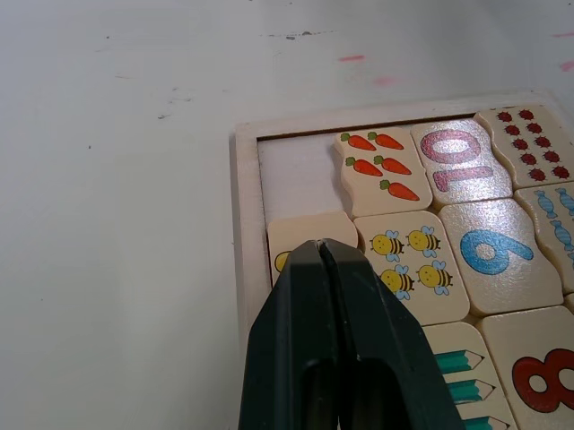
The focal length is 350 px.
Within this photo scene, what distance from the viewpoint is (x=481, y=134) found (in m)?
0.130

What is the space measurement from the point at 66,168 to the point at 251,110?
0.244ft

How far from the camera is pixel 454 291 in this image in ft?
0.336

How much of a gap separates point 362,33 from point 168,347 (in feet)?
0.519

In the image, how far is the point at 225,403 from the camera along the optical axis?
0.303 ft

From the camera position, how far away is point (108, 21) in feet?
0.576

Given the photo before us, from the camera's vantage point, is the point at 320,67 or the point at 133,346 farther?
the point at 320,67

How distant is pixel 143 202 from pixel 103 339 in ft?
0.153

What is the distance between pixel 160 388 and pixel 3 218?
0.278 ft

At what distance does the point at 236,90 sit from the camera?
0.151 meters

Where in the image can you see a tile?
(305, 236)

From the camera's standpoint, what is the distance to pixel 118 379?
96 millimetres

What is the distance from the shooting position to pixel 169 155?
0.440 feet

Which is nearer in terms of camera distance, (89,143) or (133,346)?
(133,346)

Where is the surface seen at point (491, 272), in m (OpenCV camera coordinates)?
(0.061, 0.018, 0.105)

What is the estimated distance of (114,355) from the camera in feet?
0.326

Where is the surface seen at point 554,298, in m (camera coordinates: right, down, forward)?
(0.077, 0.024, 0.101)

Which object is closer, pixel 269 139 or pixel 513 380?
pixel 513 380
